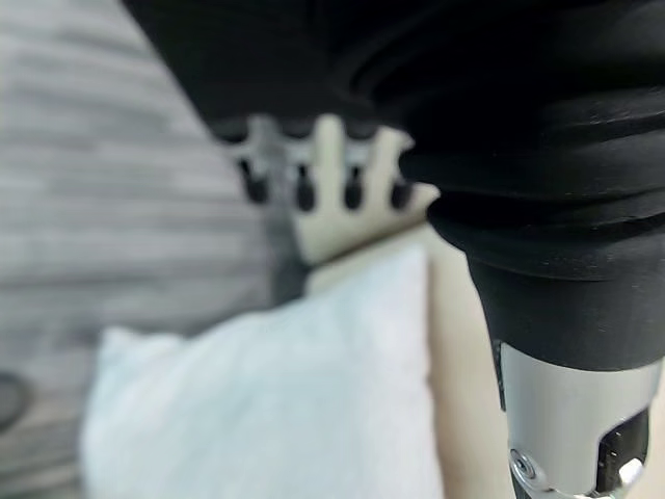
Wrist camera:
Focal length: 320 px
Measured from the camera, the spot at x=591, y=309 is 76 mm away.
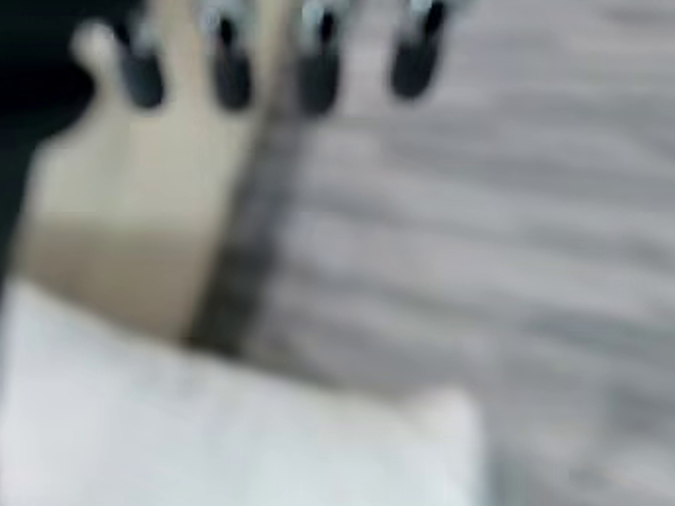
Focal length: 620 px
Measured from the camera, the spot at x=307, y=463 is 475 mm away.
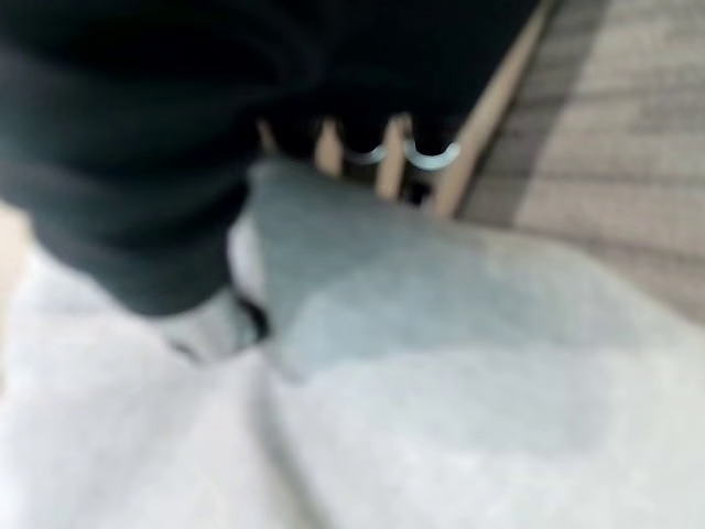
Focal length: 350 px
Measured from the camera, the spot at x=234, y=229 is 85 mm away.
